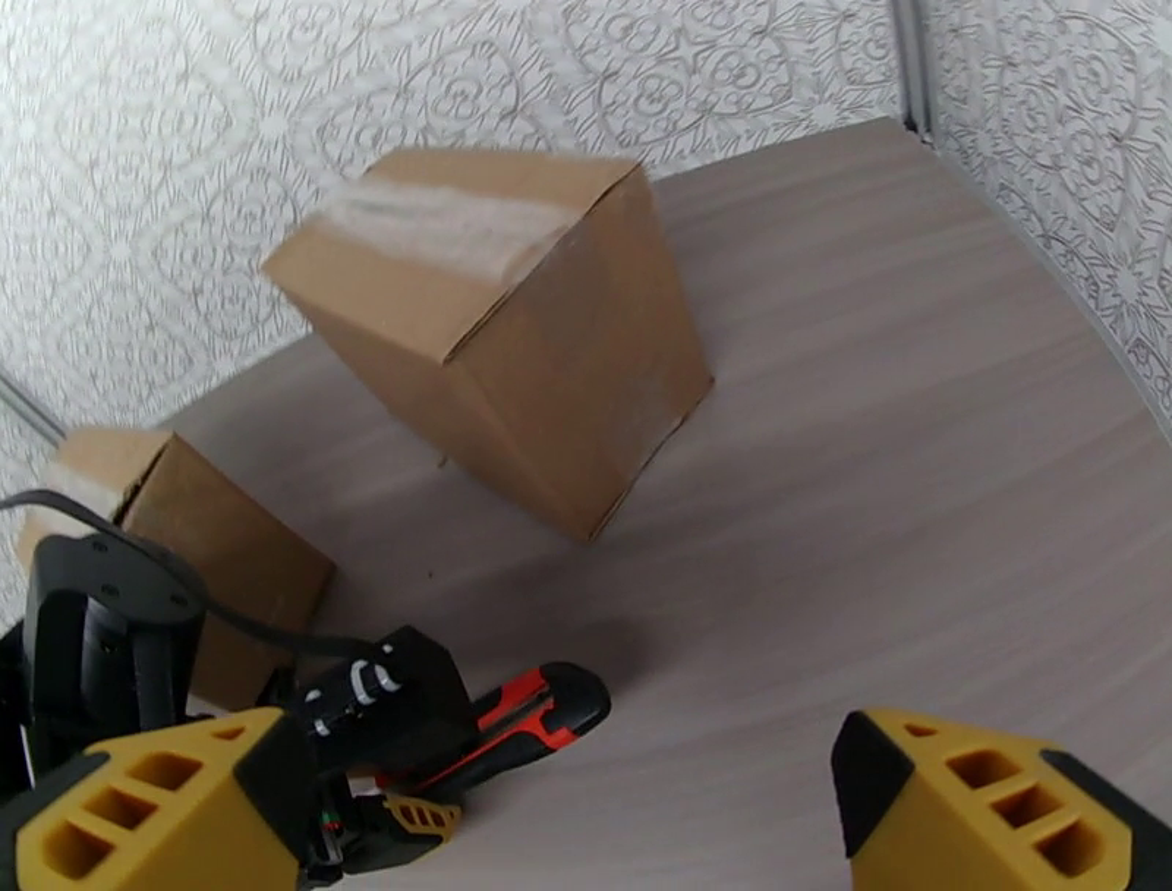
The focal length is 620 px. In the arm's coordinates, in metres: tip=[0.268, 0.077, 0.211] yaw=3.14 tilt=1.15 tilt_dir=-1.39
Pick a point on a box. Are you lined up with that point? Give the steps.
Box: pixel (498, 292)
Where the gripper would land if lowered vertically: (747, 796)
Gap right in the picture ~ -0.049 m
Gap up in the picture ~ 0.175 m
Picture right, in the arm's axes = (cos(yaw), sin(yaw)) = (cos(3.14), sin(3.14)) = (-1.000, 0.002)
Picture up, in the arm's axes = (-sin(yaw), cos(yaw)) = (-0.002, -1.000)
Move = gap right * picture right + gap up * picture up = -0.049 * (-1.000, 0.002) + 0.175 * (-0.002, -1.000) = (0.049, -0.175) m
Target = tip + move = (0.268, 0.077) + (0.049, -0.175) = (0.317, -0.098) m
Distance to move = sqrt(0.049**2 + (-0.175)**2) = 0.182 m
Lined up (within 0.02 m)? 0.182 >= 0.02, so no
